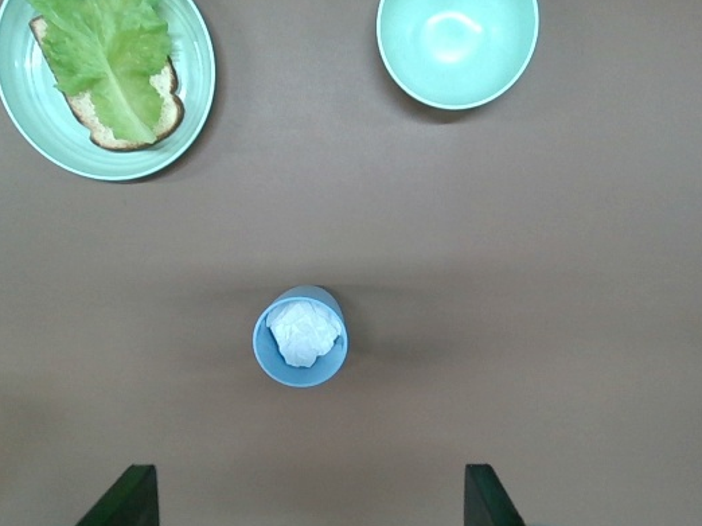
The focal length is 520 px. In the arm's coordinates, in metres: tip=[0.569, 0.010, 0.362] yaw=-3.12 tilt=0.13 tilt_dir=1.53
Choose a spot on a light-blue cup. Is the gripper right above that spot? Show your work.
Light-blue cup: at (297, 377)
Where the gripper would land: (338, 259)
Gap right in the picture ~ -0.035 m
Gap up in the picture ~ -0.087 m
Picture right, in the arm's axes = (cos(yaw), sin(yaw)) = (cos(-3.12), sin(-3.12)) = (-1.000, -0.022)
Picture up, in the arm's axes = (-sin(yaw), cos(yaw)) = (0.022, -1.000)
Move = gap right * picture right + gap up * picture up = -0.035 * (-1.000, -0.022) + (-0.087) * (0.022, -1.000) = (0.033, 0.088) m
Goal = tip + move = (0.569, 0.010) + (0.033, 0.088) = (0.602, 0.098) m
Distance to move = sqrt(0.033**2 + 0.088**2) = 0.094 m
Lined up (within 0.02 m)? 0.094 >= 0.02, so no
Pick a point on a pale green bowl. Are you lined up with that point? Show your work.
Pale green bowl: at (459, 10)
Where the gripper would land: (338, 259)
Gap right in the picture ~ 0.115 m
Gap up in the picture ~ 0.228 m
Picture right, in the arm's axes = (cos(yaw), sin(yaw)) = (cos(-3.12), sin(-3.12)) = (-1.000, -0.022)
Picture up, in the arm's axes = (-sin(yaw), cos(yaw)) = (0.022, -1.000)
Move = gap right * picture right + gap up * picture up = 0.115 * (-1.000, -0.022) + 0.228 * (0.022, -1.000) = (-0.110, -0.231) m
Goal = tip + move = (0.569, 0.010) + (-0.110, -0.231) = (0.459, -0.221) m
Distance to move = sqrt((-0.110)**2 + (-0.231)**2) = 0.256 m
Lined up (within 0.02 m)? 0.256 >= 0.02, so no
